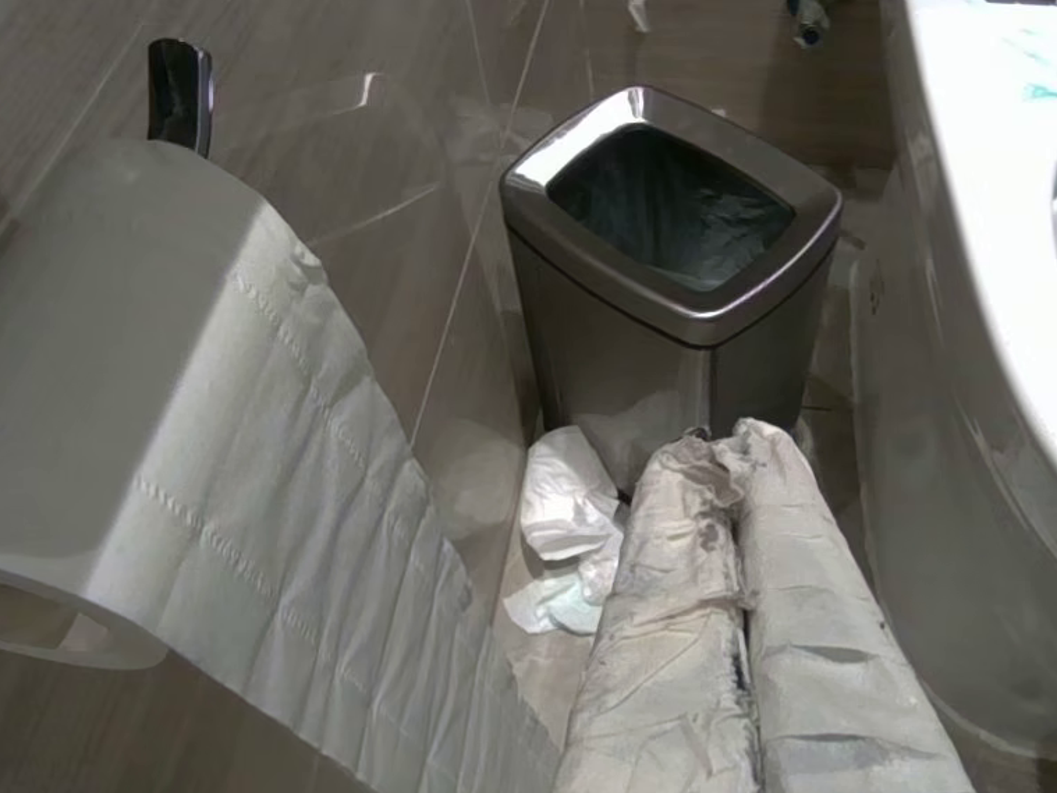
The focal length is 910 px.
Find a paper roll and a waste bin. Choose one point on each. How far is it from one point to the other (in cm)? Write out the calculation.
Paper roll: pixel (141, 463), depth ≈ 16.8 cm
Waste bin: pixel (667, 219), depth ≈ 75.1 cm
Offset in the image plane ≈ 25.4 cm
Depth offset = 75.1 - 16.8 = 58.3 cm
Distance = √(offset in the image plane² + depth offset²) = √(25.4² + 58.3²) = 63.6 cm
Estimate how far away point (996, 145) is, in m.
0.497
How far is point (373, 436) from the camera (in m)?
0.263
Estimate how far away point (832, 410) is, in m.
0.946
